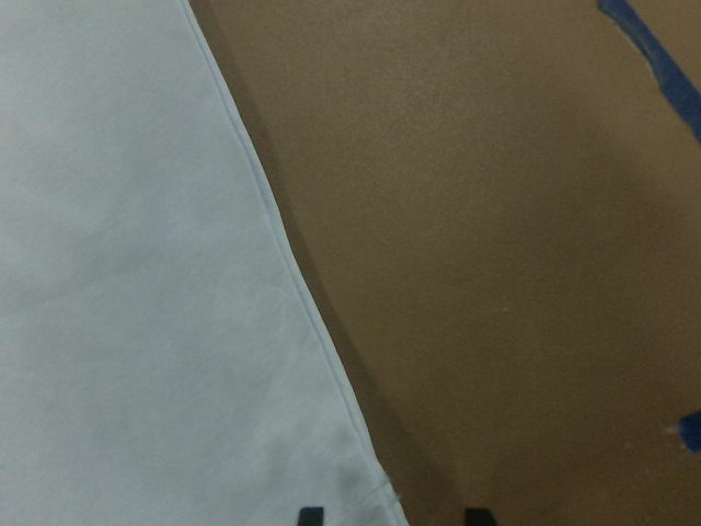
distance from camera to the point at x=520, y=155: 18.1 centimeters
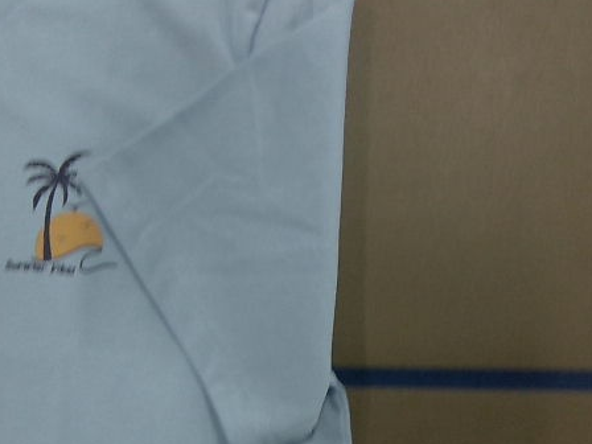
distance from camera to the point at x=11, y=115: 35.1 centimeters
